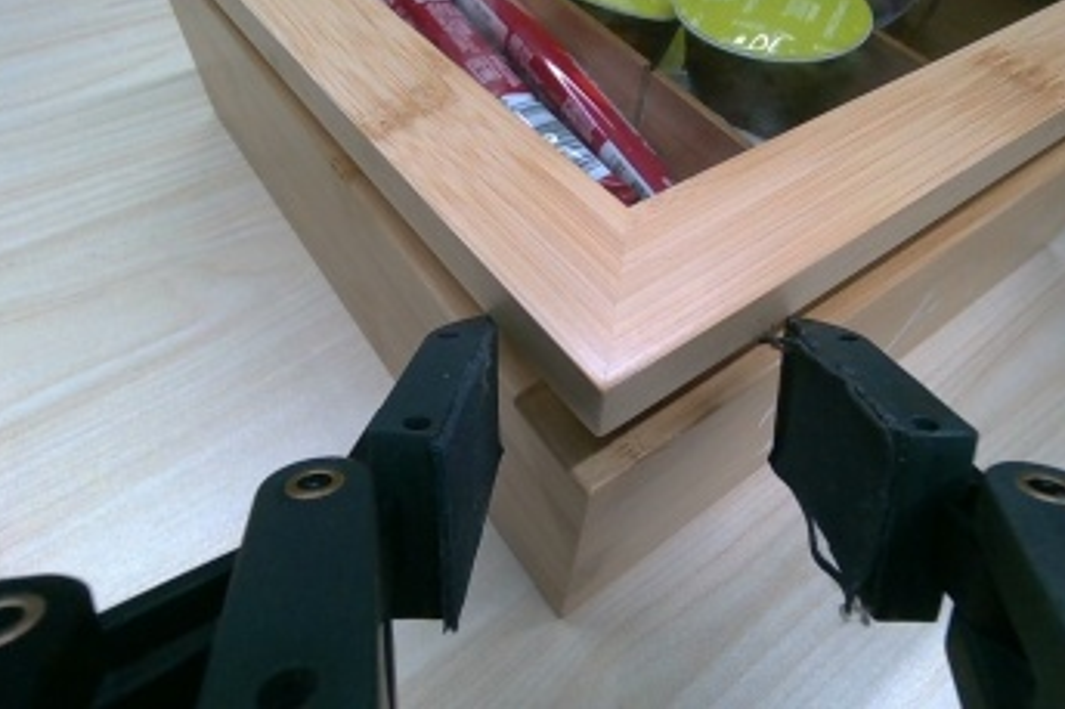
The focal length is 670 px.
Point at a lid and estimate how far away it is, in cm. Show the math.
Position in the image: (769, 13)
Edge pixels: (679, 13), (871, 13)
Size in pixels = 871 - 679 = 192 px
Actual size ≈ 5.1 cm
Distance = focal length × actual size / size in pixels = 670 × 5.1 / 192 = 17.8 cm
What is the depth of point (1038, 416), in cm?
20.7
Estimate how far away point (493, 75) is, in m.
0.17
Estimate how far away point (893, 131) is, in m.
0.12
